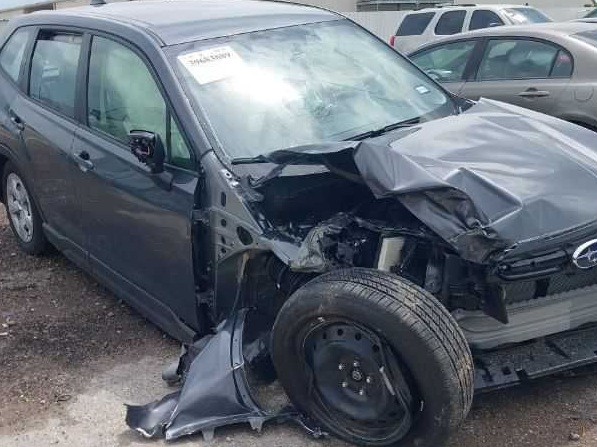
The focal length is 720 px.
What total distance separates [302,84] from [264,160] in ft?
2.38

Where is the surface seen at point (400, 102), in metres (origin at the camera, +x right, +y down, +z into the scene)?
(0.61, -0.72, 4.27)

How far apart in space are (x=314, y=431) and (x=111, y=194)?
1823mm

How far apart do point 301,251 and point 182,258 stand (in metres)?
0.81

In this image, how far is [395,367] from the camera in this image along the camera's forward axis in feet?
9.64

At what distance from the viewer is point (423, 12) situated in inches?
566

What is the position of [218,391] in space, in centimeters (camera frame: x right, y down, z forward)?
(-37, 77, 335)

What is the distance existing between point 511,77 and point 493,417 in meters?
4.66

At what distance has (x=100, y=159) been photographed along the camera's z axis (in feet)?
13.9

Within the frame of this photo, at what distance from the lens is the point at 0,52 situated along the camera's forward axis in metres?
5.77

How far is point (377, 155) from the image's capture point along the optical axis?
3.23 meters

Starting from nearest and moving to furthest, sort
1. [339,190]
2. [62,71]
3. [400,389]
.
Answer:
[400,389]
[339,190]
[62,71]

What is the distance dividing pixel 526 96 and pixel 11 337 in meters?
5.04

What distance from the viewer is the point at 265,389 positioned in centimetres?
372

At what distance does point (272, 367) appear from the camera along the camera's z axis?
145 inches

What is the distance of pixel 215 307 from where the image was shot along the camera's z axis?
3673 millimetres

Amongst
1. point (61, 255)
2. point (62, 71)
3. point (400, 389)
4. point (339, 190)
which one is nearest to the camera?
point (400, 389)

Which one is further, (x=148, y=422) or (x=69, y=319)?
(x=69, y=319)

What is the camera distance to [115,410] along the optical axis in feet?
12.1

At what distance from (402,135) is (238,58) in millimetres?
1017

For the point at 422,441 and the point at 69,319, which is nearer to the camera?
the point at 422,441

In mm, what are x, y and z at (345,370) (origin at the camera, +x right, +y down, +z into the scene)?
(204, 636, 3139)

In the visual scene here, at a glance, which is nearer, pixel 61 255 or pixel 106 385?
pixel 106 385
